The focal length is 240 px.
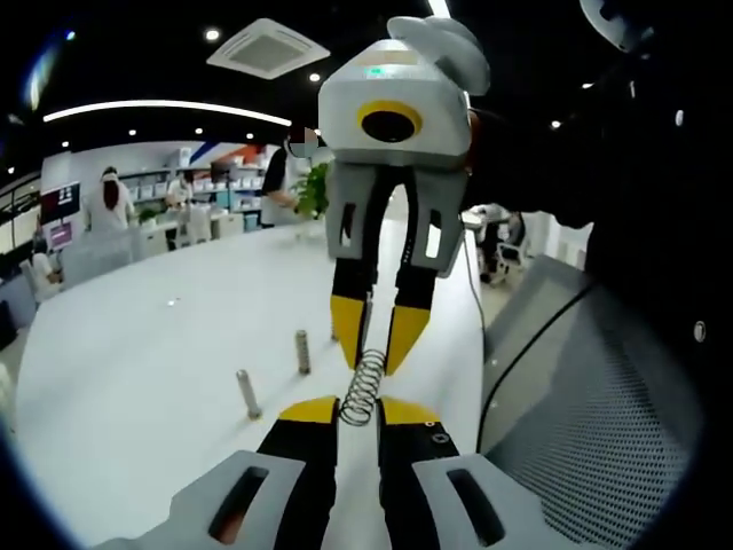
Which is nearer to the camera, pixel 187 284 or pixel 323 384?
pixel 323 384

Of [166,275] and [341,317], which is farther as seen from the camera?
[166,275]

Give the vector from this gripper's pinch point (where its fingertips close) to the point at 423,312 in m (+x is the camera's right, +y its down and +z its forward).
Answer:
(0.029, -0.043, 0.015)

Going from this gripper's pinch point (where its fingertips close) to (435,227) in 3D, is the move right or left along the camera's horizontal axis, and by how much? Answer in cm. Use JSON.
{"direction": "right", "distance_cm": 3.9}

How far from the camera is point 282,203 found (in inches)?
58.89

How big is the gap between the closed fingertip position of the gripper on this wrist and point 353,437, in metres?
0.112

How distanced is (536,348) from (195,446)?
375 millimetres

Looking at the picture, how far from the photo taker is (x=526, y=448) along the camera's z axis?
0.460 ft

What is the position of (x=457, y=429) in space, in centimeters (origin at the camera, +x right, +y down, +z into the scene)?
(9.3, 14.3, 19.7)

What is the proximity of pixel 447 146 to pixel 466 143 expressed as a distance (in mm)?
10

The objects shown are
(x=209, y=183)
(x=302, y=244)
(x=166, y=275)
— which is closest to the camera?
(x=166, y=275)

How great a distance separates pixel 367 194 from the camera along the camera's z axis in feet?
0.451

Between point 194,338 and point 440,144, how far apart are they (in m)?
0.397

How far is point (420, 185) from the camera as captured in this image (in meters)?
0.130

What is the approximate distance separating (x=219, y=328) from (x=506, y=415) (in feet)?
1.378

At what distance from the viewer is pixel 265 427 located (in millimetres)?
190

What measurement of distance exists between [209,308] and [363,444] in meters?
0.383

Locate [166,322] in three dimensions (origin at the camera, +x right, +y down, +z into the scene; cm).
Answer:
(-36.3, 7.0, 33.5)

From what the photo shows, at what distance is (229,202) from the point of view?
3595 mm

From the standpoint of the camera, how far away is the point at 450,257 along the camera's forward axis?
0.422ft

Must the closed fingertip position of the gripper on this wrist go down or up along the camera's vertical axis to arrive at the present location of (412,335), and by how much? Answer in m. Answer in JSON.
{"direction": "up", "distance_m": 0.030}

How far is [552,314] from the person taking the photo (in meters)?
0.237

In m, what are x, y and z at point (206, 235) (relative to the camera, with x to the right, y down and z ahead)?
(-1.732, -0.543, 2.243)

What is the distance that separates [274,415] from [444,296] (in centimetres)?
42.6

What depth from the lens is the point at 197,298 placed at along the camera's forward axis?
438 mm

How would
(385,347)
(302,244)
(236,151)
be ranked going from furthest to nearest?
1. (236,151)
2. (302,244)
3. (385,347)
